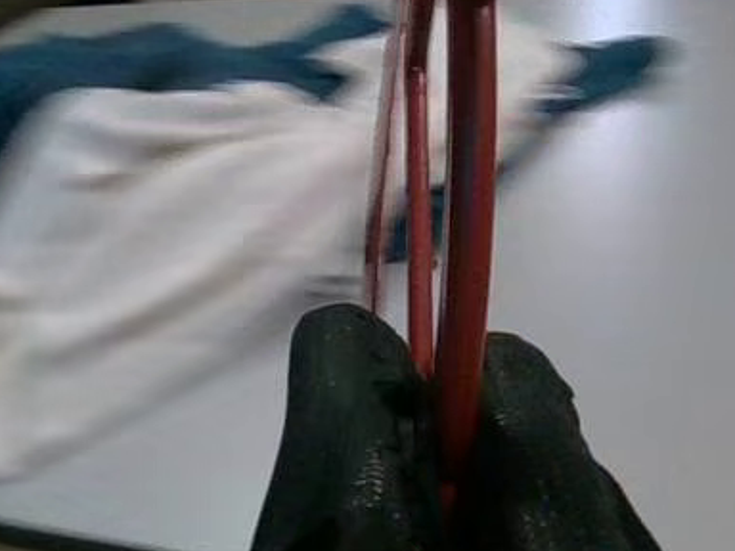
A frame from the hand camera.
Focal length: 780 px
Question: For this image, is the camera closer to pixel [43, 110] or not, when compared with pixel [121, 532]?
A: Yes
B: No
Answer: B: No

Question: How far is it from pixel [339, 228] over to pixel [58, 324]?
A: 2.1 inches
B: 4.6 inches
Answer: B: 4.6 inches

Question: Depth check: which is nearer the camera, pixel [339, 228] or pixel [62, 498]?
A: pixel [62, 498]
B: pixel [339, 228]
Answer: A: pixel [62, 498]

Question: I want to know how far pixel [37, 301] is from the camera.
A: 11.7 inches
B: 24.3 inches
Answer: A: 11.7 inches

